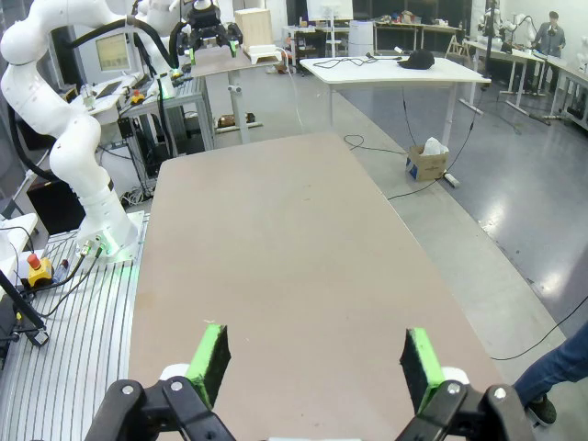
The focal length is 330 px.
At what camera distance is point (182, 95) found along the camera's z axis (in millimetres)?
2200

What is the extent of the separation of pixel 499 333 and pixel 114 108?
9.516 ft

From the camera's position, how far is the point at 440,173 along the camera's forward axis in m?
2.300

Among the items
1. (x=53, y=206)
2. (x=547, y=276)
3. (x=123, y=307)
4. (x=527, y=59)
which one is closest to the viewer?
(x=123, y=307)

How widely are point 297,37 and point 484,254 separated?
14.985ft

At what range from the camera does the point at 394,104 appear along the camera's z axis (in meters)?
3.642

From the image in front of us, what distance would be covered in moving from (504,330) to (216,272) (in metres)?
1.516

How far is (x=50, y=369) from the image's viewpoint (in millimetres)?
622

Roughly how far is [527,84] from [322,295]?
224.21 inches

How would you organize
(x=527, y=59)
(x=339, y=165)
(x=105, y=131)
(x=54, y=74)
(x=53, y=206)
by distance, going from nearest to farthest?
(x=339, y=165), (x=53, y=206), (x=105, y=131), (x=527, y=59), (x=54, y=74)

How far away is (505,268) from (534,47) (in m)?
4.589

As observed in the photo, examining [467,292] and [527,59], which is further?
[527,59]

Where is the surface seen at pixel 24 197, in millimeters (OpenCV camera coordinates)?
(-3343, -447, 3076)

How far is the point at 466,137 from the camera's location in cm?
296.6

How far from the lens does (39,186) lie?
6.173 ft

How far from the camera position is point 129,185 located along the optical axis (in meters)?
2.437

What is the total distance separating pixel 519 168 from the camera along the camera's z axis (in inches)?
98.35

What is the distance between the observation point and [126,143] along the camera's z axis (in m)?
2.310

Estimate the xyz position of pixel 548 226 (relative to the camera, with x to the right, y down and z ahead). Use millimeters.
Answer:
(1874, -50, 1921)

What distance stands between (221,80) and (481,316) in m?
4.740

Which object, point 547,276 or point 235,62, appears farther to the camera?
point 235,62

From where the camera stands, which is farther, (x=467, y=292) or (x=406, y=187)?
(x=406, y=187)

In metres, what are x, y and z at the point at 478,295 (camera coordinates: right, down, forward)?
(1.007, 0.341, 1.588)
